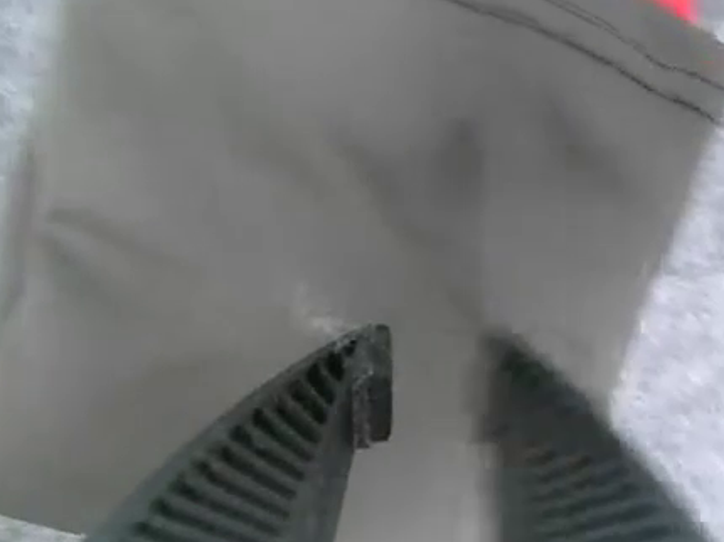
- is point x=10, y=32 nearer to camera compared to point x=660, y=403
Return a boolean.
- true
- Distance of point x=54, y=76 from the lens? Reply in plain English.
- Point x=54, y=76 lies at roughly 18 cm from the camera.
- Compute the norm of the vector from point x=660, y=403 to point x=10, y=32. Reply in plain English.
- The straight-line distance between point x=660, y=403 and point x=10, y=32 is 22 cm.
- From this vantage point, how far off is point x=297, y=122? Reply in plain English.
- The camera depth at point x=297, y=122 is 19 cm.
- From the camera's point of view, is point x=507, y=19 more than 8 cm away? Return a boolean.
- true
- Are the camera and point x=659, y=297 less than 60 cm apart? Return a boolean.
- true
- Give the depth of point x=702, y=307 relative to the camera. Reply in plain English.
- The camera sees point x=702, y=307 at a depth of 24 cm.
